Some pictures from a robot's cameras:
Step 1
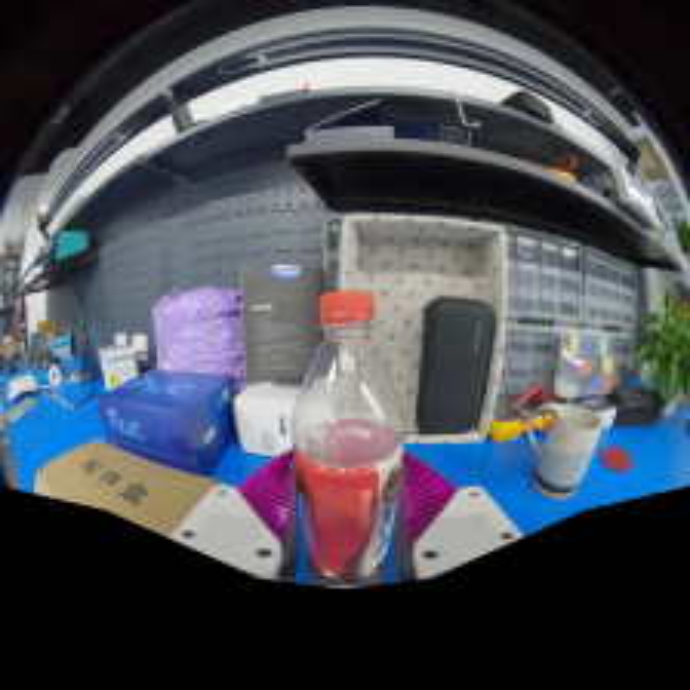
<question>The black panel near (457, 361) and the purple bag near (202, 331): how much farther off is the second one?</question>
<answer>6.6 cm</answer>
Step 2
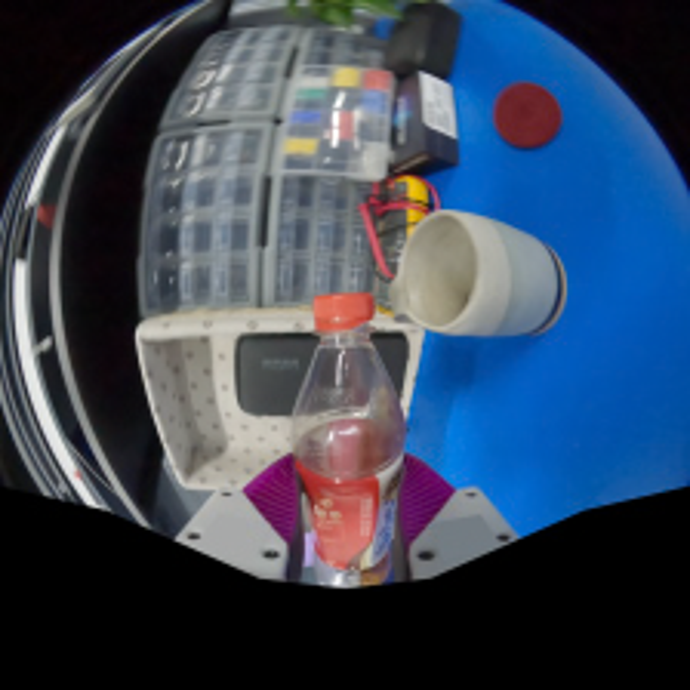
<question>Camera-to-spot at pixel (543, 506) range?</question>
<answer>14.5 cm</answer>
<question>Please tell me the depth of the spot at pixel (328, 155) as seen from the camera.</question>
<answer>26.1 cm</answer>
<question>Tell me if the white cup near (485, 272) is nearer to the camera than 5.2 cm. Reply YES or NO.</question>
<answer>NO</answer>
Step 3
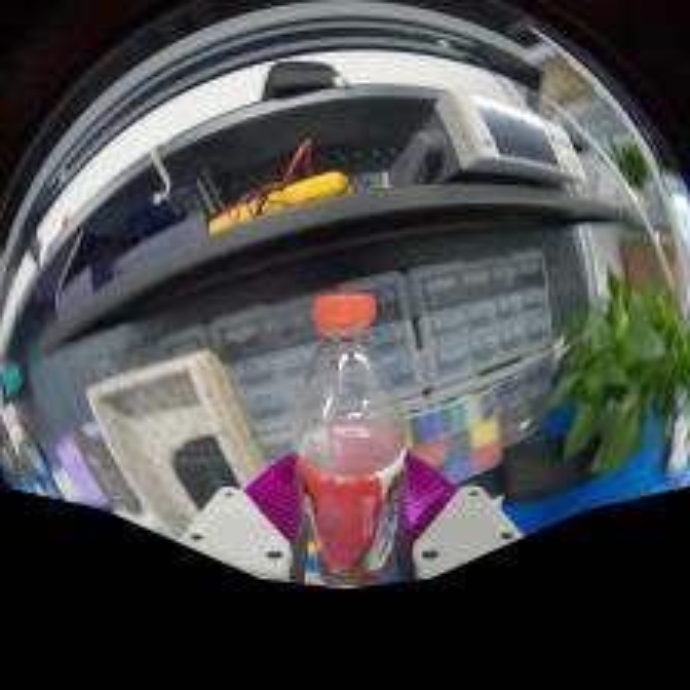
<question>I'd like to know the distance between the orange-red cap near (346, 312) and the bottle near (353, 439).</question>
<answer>4.9 cm</answer>
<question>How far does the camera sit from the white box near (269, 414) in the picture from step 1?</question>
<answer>36.3 cm</answer>
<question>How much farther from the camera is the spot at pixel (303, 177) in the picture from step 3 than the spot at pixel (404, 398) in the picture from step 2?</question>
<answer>7.1 cm</answer>
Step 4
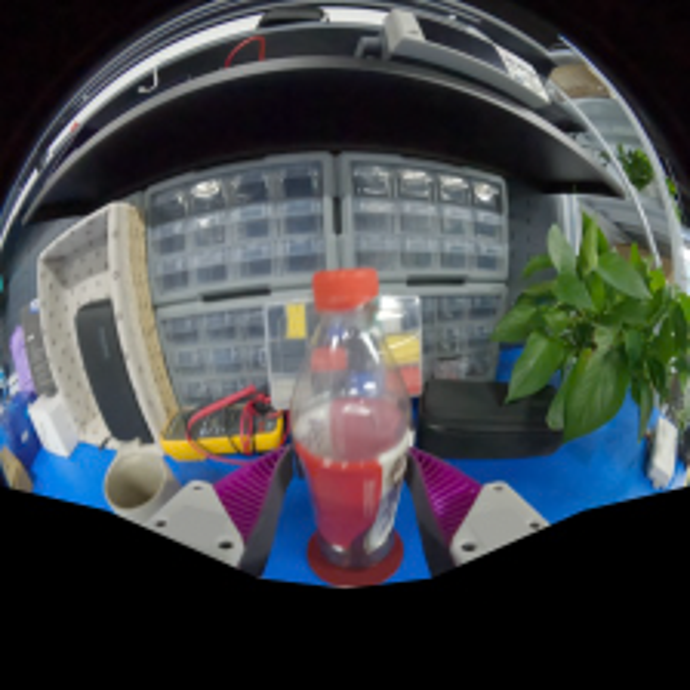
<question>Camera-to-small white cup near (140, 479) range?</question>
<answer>16.4 cm</answer>
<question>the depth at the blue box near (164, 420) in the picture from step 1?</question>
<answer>26.2 cm</answer>
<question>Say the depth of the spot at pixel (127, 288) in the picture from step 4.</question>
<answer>23.6 cm</answer>
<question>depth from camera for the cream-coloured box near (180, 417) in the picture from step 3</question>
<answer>34.7 cm</answer>
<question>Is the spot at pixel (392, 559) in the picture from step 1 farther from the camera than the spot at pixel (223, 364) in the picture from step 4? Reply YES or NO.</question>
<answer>NO</answer>
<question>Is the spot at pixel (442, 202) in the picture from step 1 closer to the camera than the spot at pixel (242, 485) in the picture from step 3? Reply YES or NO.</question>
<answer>NO</answer>
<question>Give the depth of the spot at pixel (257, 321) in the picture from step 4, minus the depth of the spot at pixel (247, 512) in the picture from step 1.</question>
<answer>27.1 cm</answer>
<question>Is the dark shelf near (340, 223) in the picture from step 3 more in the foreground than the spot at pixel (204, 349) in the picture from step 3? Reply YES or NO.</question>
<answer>YES</answer>
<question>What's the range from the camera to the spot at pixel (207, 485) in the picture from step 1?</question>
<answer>21.0 cm</answer>
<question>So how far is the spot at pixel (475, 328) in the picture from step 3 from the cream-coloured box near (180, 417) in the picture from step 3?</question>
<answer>47.7 cm</answer>
